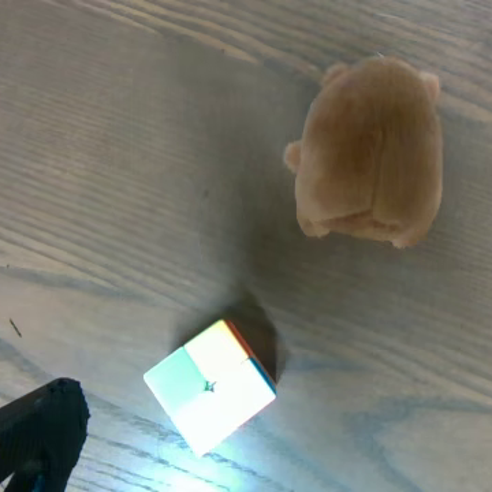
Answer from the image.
**Question:** Is it necessary for the small multicoloured cube at <211, 384> to move right to become aligned with the motionless gripper? Answer yes or no.
**Answer:** yes

**Question:** Which lateral side of the fingertips, as seen in the photo, is the plush on?
**Answer:** right

**Question:** With the small multicoloured cube at <211, 384> as the fixed target, is the plush moved down or up in the image?
**Answer:** down

**Question:** Does a forward move of 30 centimetres leave the gripper's fingertips short of the plush? Answer yes or no.
**Answer:** no

